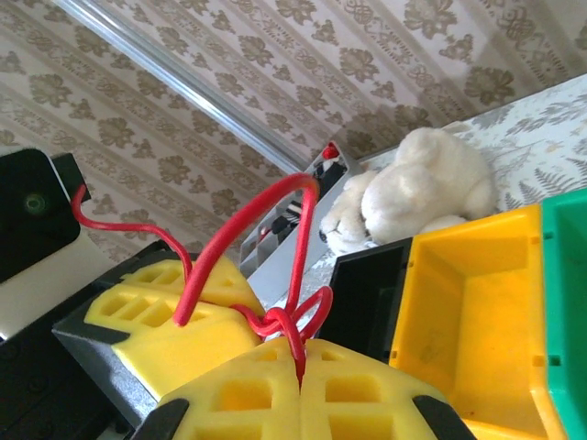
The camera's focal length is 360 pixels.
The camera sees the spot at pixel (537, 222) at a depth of 26.6 cm.
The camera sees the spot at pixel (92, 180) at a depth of 70.4 cm.
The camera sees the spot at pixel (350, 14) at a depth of 49.7 cm.
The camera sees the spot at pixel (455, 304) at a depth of 35.8 cm.
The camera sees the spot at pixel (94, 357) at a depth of 11.0 cm.
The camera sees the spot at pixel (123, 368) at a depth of 10.2 cm.
